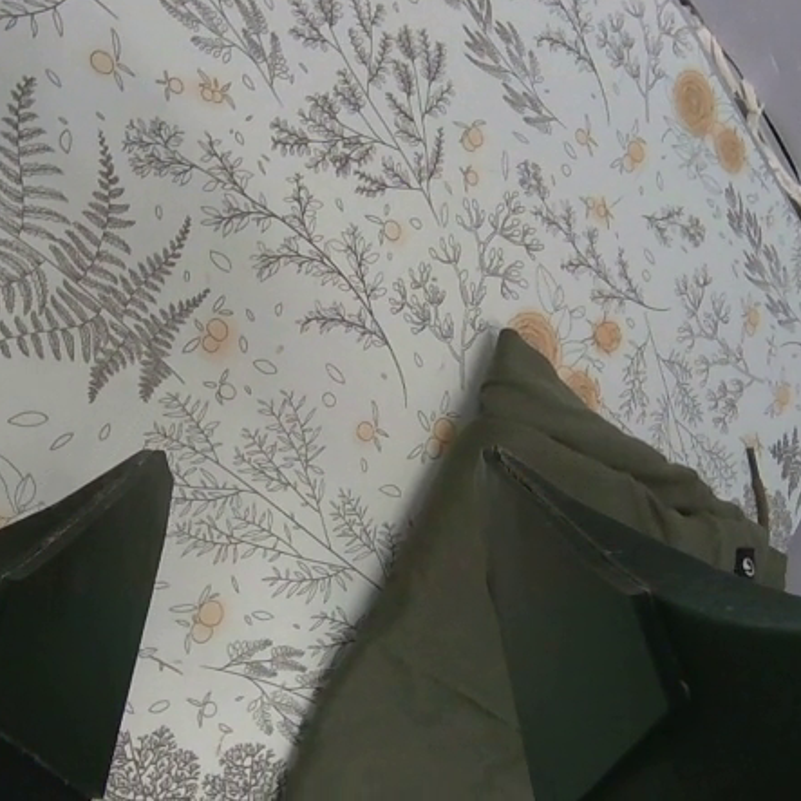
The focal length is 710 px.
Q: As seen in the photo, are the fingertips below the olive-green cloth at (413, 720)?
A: no
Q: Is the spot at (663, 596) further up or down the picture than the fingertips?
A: down
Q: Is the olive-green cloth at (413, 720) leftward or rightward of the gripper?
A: right
